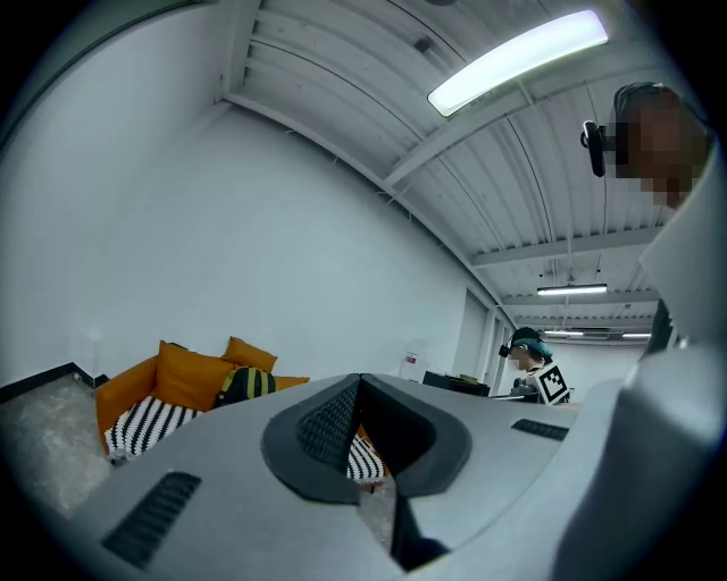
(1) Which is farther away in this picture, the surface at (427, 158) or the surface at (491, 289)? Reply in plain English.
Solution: Comparing the surface at (491, 289) and the surface at (427, 158), the more distant object is the surface at (491, 289).
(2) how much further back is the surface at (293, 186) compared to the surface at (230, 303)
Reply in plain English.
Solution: Behind the surface at (230, 303), at a greater camera distance, sits the surface at (293, 186), by 278 millimetres.
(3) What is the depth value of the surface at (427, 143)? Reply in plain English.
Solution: From where the picture was taken, the surface at (427, 143) is about 1080 millimetres away.
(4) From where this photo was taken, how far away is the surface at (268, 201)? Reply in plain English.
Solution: The surface at (268, 201) appears at a camera distance of 1146 millimetres.
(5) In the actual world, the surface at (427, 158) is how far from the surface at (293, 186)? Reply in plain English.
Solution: The direct distance between the surface at (427, 158) and the surface at (293, 186) works out to 1147 millimetres.
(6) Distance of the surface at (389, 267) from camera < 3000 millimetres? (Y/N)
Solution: Y
